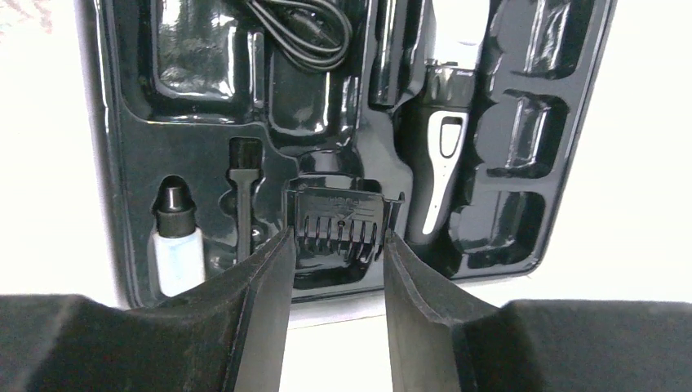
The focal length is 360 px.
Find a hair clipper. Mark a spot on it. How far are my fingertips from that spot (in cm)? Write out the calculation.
Where the fingertips would meet: pixel (338, 239), depth ~ 14.9 cm
Hair clipper: pixel (441, 159), depth ~ 20.0 cm
Ahead = object depth - fingertip depth = 20.0 - 14.9 = 5.1 cm
Right of the fingertips ~ 5.6 cm
Down from the fingertips ~ -3.8 cm
Total distance = sqrt(ahead**2 + right**2 + down**2) = sqrt(5.1**2 + 5.6**2 + (-3.8)**2) = 8.5 cm
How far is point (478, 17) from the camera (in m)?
0.18
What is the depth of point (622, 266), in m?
0.38
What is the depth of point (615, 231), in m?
0.36
